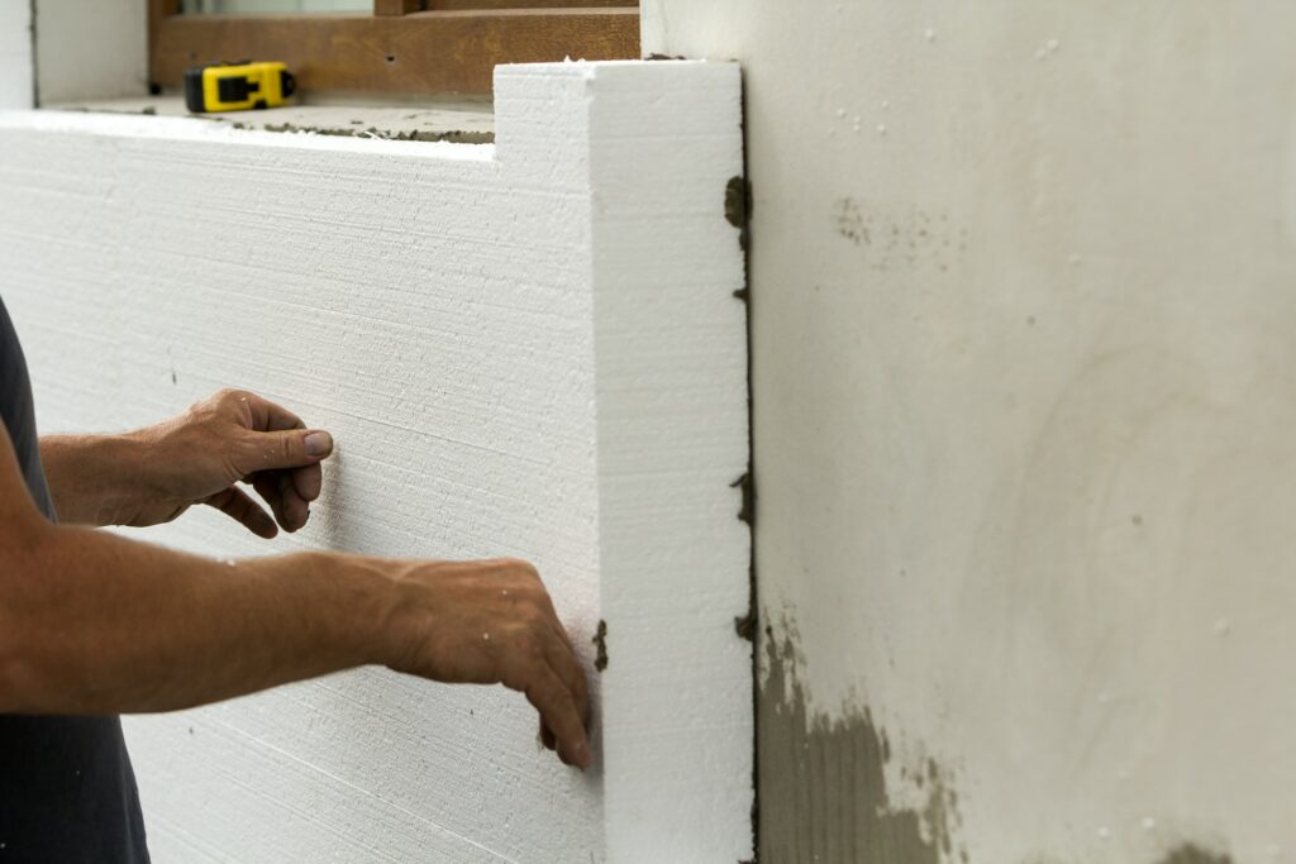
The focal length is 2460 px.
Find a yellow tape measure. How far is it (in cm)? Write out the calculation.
Position in the image: (237, 86)
Edges: (184, 90), (295, 82)
Apparent span = sqrt((295 - 184)^2 + (90 - 82)^2) = 111 px
Actual span: about 7.8 cm
Distance = focal length * actual span / apparent span = 2460 * 7.8 / 111 = 172.9 cm
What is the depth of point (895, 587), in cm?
117.9
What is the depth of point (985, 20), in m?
1.103
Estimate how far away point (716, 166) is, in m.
1.222
